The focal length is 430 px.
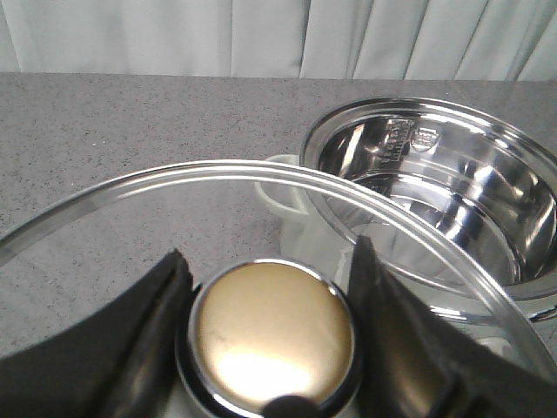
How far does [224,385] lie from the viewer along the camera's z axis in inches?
3.43

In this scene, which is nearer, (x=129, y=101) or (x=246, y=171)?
(x=246, y=171)

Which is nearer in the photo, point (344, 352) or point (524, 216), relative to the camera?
point (344, 352)

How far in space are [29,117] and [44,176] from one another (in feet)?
0.43

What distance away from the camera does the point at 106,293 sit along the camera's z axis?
39.4cm

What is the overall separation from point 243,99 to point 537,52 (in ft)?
1.74

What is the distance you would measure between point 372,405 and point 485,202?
1.252 ft

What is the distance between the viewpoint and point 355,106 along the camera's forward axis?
411mm

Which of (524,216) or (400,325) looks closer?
(400,325)

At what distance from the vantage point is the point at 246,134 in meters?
0.60

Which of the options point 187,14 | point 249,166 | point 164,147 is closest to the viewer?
point 249,166

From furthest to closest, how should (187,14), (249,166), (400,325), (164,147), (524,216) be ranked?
1. (187,14)
2. (164,147)
3. (524,216)
4. (249,166)
5. (400,325)

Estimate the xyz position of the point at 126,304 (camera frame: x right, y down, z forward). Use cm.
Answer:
(-3.1, 2.3, 8.7)

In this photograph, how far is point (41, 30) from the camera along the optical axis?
62.0 centimetres

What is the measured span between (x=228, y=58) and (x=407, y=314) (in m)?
0.66

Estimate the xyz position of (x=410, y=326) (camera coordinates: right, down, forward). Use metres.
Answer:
(0.026, 0.027, 0.084)

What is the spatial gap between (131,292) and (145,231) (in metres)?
0.38

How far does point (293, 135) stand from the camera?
610mm

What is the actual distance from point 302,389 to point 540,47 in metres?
0.86

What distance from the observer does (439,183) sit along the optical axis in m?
0.45

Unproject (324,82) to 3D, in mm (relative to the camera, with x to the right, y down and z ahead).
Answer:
(77, -183, 729)

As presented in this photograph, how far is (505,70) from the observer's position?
785mm

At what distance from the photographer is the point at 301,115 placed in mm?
649
